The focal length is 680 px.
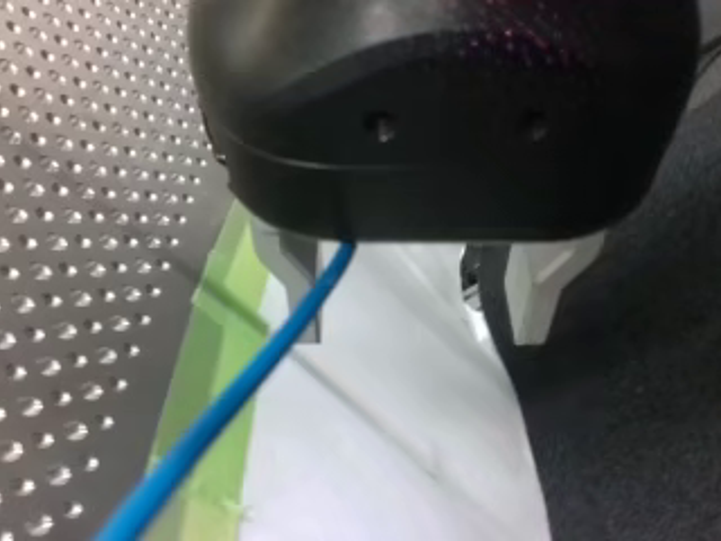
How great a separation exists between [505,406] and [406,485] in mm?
250

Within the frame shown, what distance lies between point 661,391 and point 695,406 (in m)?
0.032

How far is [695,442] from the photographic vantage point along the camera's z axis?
0.587 metres

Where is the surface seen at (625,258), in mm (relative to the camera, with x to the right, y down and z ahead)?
(265, -12, 686)

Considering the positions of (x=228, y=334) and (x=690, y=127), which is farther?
(x=690, y=127)

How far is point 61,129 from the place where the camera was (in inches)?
13.80

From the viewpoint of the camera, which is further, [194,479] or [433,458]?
[433,458]

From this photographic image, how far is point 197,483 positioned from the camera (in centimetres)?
30.4

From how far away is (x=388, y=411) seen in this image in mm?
468

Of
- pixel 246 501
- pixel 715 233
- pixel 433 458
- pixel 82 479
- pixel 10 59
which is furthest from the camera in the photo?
pixel 715 233

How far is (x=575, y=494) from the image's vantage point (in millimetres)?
626

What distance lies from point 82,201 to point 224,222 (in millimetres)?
98

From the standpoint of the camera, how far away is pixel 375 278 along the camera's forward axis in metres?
0.559

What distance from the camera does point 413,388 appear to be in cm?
51.8

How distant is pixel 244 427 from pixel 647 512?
1.329ft

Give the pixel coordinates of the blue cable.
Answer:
[221, 415]

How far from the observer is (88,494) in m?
0.261

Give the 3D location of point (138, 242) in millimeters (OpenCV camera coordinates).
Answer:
(-113, -14, 352)
